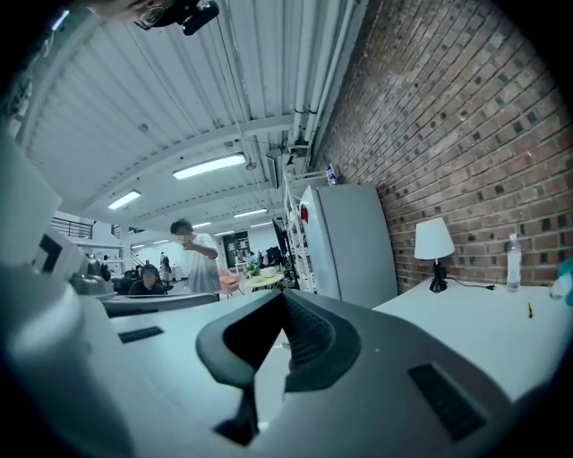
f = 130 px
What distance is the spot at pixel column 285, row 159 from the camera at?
roughly 2.22 m
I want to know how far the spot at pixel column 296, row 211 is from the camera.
roughly 1.47 m
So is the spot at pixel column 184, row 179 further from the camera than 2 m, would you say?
yep
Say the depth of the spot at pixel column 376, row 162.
roughly 0.89 m
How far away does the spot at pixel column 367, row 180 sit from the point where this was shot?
roughly 1.07 m
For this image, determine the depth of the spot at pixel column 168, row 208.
roughly 3.39 m
